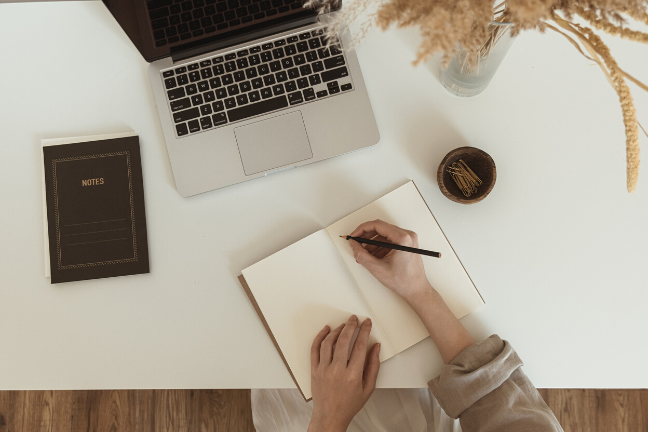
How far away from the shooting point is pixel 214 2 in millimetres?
712

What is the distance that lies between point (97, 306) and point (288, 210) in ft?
1.33

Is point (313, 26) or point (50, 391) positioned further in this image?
point (50, 391)

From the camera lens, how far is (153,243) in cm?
76

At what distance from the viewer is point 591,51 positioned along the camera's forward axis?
42cm

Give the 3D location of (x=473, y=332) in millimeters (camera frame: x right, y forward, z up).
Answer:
(280, 737, -217)

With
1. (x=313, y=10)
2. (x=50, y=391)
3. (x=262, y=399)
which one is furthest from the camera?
(x=50, y=391)

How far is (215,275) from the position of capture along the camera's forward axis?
2.47 ft

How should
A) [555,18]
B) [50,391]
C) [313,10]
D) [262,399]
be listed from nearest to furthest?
1. [555,18]
2. [313,10]
3. [262,399]
4. [50,391]

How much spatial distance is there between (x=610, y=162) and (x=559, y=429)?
0.49 metres

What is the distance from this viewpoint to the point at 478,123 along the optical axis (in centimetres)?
76

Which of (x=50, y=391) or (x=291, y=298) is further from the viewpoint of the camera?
(x=50, y=391)

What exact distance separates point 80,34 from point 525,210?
940 millimetres

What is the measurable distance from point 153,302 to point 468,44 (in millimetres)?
678

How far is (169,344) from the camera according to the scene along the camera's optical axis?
743 mm

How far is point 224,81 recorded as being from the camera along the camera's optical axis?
2.43ft

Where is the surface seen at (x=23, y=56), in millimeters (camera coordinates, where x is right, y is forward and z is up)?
(-604, 792, 319)

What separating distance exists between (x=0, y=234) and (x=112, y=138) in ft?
0.93

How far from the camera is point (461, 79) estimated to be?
0.72 m

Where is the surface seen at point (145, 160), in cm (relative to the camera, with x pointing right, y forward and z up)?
(-35, 77, 11)

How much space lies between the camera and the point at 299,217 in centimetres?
76

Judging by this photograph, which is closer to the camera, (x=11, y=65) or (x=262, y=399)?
(x=11, y=65)

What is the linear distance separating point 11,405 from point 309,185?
139 cm
